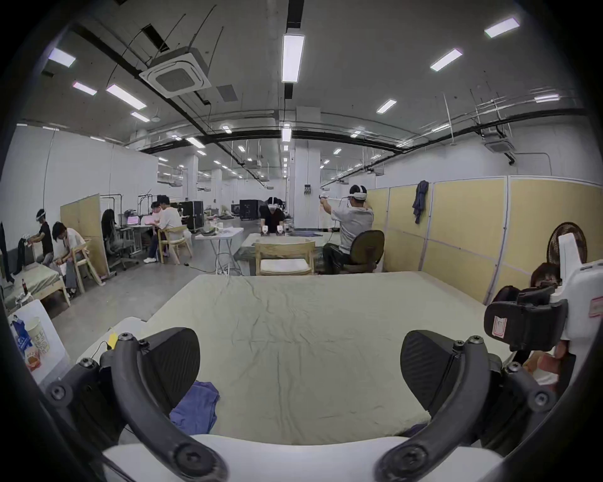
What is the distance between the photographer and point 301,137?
5.721 metres

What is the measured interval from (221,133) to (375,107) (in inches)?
233.36

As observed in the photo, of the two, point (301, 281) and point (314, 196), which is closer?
point (301, 281)

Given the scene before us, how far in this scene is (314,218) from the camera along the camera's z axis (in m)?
6.892

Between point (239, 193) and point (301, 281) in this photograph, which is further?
point (239, 193)

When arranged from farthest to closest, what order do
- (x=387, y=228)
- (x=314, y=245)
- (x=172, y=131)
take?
(x=172, y=131) → (x=387, y=228) → (x=314, y=245)

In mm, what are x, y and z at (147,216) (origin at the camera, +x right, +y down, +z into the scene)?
(-3076, -518, 2676)

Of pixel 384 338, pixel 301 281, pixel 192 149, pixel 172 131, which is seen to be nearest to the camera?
pixel 384 338

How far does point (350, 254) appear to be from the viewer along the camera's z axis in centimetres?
177.0

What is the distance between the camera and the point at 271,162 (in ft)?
24.097

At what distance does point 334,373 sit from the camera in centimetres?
49.6

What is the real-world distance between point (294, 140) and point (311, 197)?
2.512 meters

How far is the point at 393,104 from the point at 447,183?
5.939 metres

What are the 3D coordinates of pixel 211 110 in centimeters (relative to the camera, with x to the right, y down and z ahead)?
(-363.4, -534.5, 534.8)

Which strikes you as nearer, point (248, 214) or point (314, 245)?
point (314, 245)

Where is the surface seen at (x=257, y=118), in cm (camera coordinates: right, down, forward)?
(-157.9, -440.6, 523.9)

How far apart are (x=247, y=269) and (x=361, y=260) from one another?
1461 millimetres

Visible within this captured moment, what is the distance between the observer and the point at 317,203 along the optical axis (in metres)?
6.824

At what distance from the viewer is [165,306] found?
0.771 metres

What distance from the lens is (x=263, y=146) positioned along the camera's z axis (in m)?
7.061

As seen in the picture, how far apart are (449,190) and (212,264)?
3628 mm

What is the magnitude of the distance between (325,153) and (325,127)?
127.9 cm

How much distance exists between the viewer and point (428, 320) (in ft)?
2.371
